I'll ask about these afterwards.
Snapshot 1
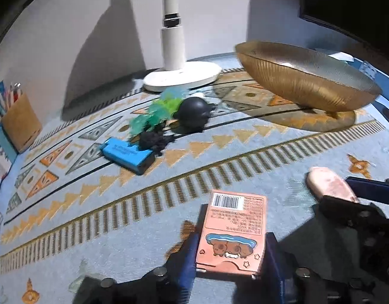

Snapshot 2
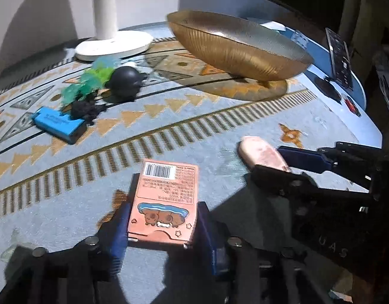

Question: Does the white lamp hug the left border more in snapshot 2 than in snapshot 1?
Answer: yes

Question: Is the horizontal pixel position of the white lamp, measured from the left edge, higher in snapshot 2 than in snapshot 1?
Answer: no

